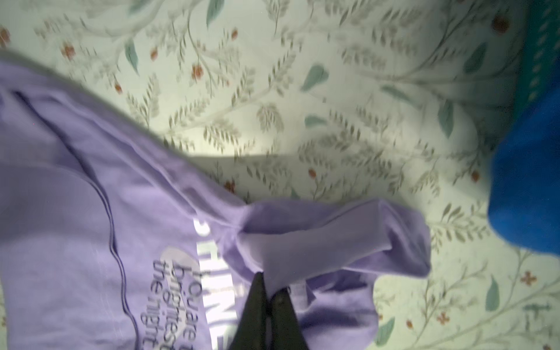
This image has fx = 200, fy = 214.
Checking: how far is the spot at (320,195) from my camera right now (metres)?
Roughly 0.197 metres from the viewpoint.
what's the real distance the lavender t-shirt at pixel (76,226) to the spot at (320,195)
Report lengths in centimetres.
That's roughly 26.1 centimetres.
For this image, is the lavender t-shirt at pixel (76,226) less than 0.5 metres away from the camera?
yes
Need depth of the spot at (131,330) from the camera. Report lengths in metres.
0.216 metres.
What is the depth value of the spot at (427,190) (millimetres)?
Roughly 191 millimetres from the viewpoint.
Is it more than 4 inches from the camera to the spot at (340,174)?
yes
